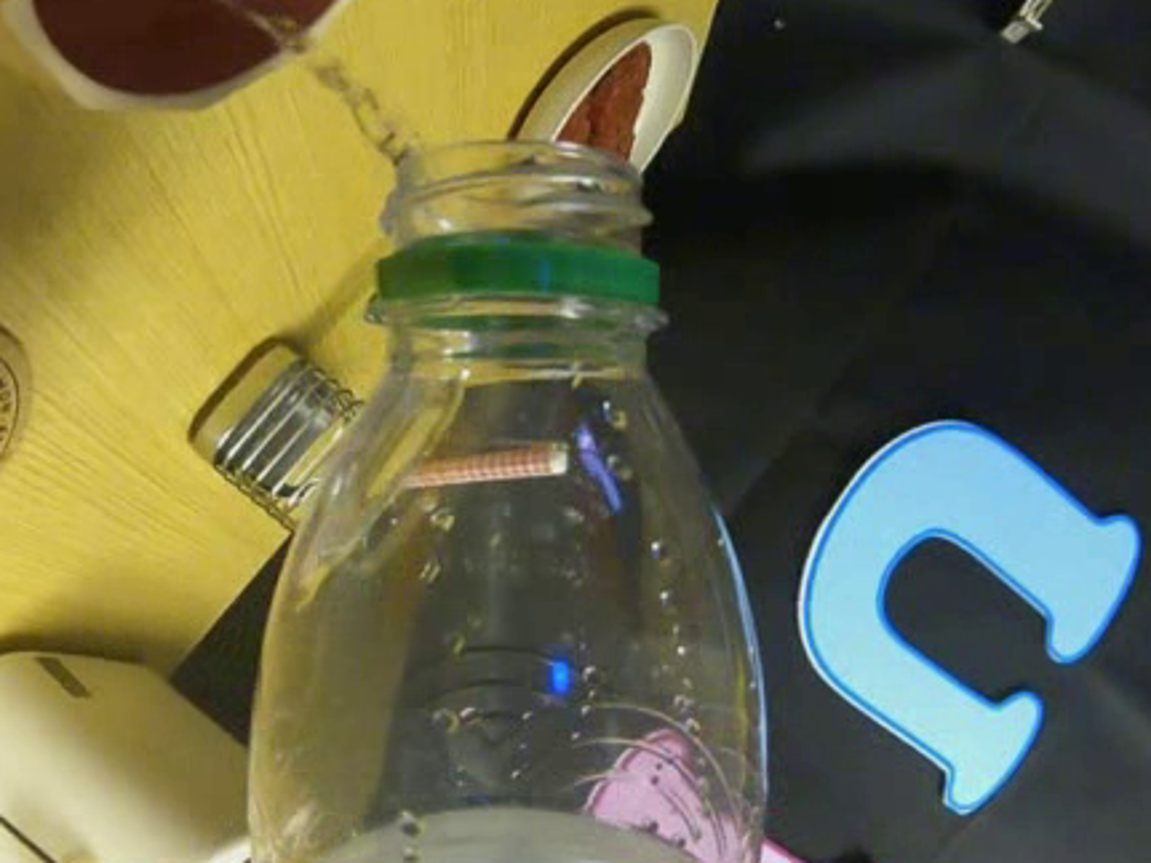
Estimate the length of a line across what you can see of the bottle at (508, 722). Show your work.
Actual size ~ 5.9 cm
Edges: (255, 707), (762, 738)
Size in pixels = sqrt((762 - 255)**2 + (738 - 707)**2) = 508 px
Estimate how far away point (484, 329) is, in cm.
9.1
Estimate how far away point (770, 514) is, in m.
0.680
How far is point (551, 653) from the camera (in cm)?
8.8
